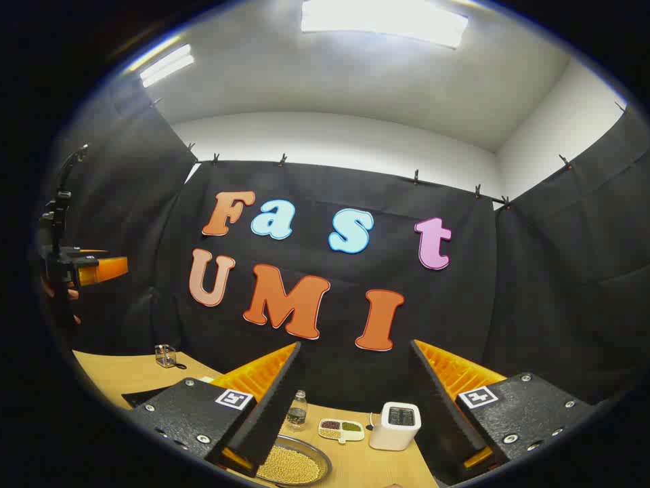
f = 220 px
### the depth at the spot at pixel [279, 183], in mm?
Looks like 1217 millimetres.

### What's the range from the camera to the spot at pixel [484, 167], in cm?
Around 191.5 centimetres.

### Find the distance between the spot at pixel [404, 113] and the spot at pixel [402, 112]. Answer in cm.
Approximately 3.1 centimetres.

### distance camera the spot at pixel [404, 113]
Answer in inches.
82.2 inches or so.

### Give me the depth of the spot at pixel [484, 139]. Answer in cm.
It's 190.5 centimetres away.

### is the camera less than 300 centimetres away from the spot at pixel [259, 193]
Yep

